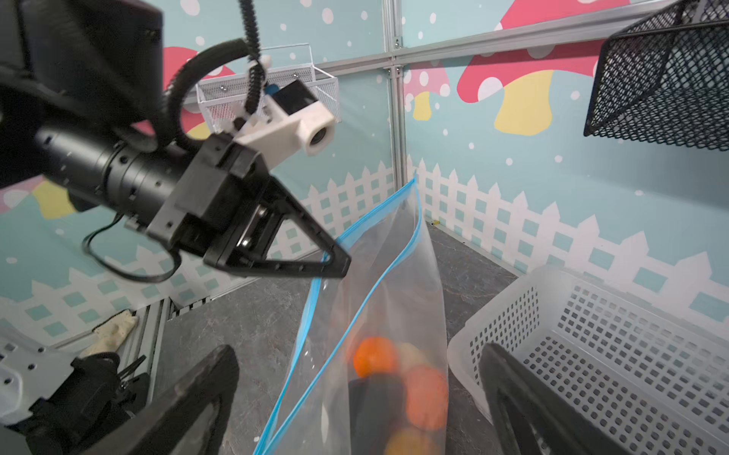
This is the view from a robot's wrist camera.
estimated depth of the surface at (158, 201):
0.157 m
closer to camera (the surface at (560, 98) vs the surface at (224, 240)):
the surface at (224, 240)
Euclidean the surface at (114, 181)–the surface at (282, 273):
0.114 m
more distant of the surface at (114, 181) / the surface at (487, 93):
the surface at (487, 93)
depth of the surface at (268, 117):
0.194 m
